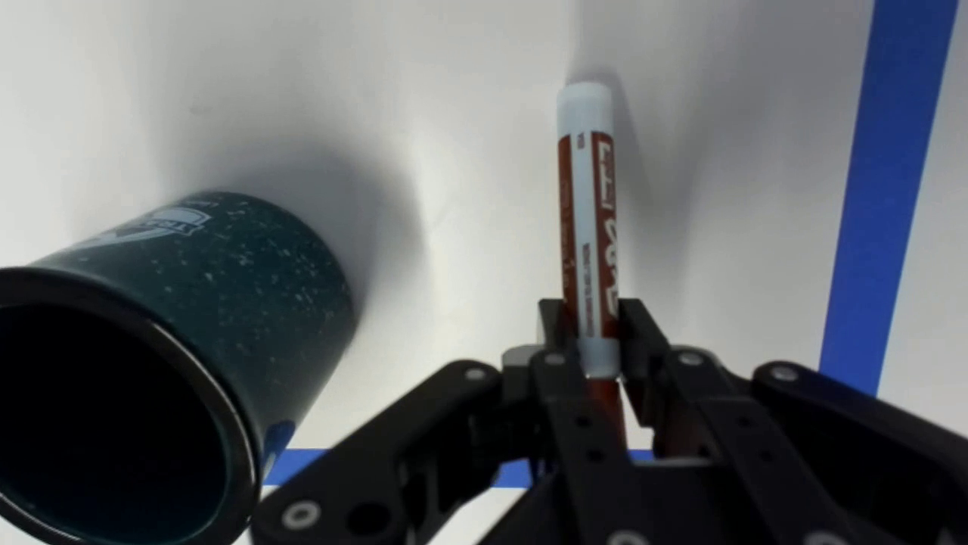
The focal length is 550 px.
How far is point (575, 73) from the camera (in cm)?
18.6
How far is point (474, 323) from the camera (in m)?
0.23
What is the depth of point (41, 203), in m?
0.23
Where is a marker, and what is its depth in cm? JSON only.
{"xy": [586, 127], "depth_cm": 17.4}
